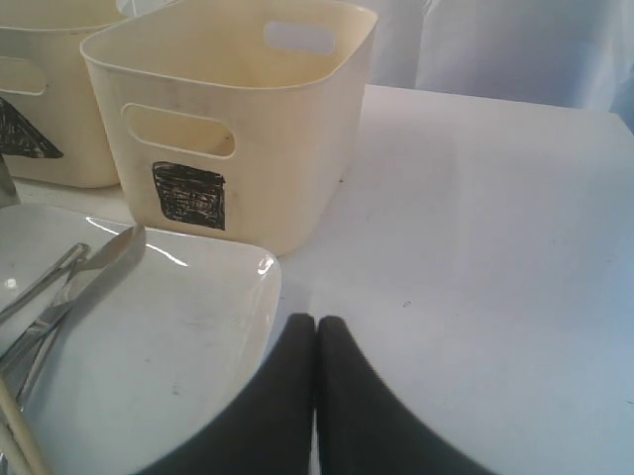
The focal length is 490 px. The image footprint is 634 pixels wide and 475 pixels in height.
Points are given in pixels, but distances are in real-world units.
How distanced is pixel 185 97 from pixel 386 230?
0.213m

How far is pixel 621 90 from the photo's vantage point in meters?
0.683

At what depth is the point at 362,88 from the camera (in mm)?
449

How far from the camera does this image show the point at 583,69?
680mm

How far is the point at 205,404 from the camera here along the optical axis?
0.280m

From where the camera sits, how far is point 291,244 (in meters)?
0.391

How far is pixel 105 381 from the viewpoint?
290 mm

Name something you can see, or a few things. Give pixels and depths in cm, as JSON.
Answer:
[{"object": "square bin", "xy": [239, 99], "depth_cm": 28.9}, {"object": "white plate", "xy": [169, 327], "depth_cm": 32.4}]

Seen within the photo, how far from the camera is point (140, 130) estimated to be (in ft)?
1.211

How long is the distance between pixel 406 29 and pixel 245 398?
704 millimetres

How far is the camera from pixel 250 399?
0.256ft

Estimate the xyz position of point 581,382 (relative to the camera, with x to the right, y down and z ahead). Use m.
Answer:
(0.164, 0.103, 0.305)

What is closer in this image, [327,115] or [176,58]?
[327,115]

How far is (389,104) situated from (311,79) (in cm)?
18.7

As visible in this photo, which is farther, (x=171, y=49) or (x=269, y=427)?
(x=171, y=49)

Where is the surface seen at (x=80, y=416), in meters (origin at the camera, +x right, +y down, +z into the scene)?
(-0.130, 0.111, 0.272)

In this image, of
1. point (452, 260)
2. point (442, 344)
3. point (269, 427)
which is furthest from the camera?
point (452, 260)

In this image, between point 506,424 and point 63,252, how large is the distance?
0.322m
